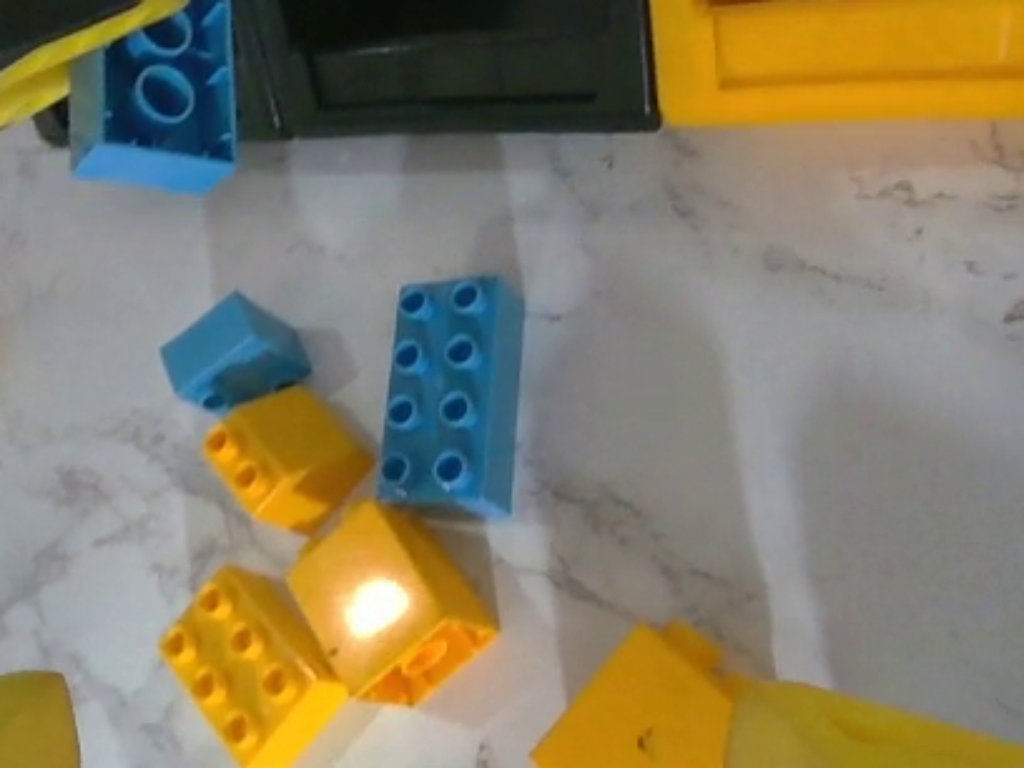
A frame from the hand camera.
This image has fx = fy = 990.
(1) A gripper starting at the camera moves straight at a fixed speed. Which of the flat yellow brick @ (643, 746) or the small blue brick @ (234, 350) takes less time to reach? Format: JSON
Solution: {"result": "the flat yellow brick"}
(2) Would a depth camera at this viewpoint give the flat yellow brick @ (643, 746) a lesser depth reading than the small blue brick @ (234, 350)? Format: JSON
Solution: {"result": "yes"}
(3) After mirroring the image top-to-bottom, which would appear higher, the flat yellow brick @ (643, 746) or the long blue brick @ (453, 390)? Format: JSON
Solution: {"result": "the flat yellow brick"}
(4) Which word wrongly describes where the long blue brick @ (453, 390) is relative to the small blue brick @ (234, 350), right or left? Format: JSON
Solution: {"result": "left"}
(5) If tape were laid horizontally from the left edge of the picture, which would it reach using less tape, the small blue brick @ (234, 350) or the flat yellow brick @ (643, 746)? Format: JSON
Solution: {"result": "the small blue brick"}
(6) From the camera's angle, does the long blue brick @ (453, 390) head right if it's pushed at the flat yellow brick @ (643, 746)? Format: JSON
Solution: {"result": "yes"}
